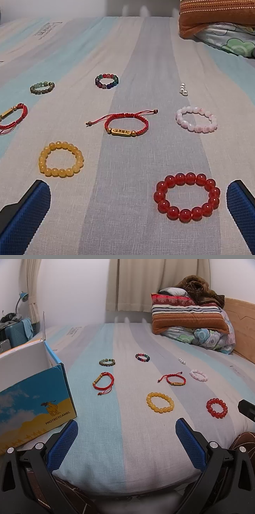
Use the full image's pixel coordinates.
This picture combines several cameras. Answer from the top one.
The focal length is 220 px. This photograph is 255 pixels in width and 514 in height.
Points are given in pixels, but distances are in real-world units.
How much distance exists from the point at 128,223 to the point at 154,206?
37 millimetres

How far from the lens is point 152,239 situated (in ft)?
0.664

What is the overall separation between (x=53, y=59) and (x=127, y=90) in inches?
14.20

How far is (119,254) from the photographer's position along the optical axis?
0.190m

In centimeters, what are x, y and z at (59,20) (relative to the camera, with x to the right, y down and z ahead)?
(-42.9, -65.3, 118.6)

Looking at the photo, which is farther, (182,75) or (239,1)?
(239,1)

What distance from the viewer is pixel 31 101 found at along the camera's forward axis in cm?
41.9

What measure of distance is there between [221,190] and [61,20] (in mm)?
1310

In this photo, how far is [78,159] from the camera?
289 mm

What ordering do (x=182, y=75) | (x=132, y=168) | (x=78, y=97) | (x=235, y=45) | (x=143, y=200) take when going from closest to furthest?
(x=143, y=200) → (x=132, y=168) → (x=78, y=97) → (x=182, y=75) → (x=235, y=45)

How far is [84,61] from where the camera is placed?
648mm

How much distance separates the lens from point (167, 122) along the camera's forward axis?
361mm

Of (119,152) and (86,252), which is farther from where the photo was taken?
(119,152)

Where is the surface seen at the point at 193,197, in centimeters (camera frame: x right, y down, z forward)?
(7.7, 8.4, 24.0)

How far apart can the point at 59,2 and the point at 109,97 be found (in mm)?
1177

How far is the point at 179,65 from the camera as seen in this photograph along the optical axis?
61.6 cm

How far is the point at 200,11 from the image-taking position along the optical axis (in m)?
0.798
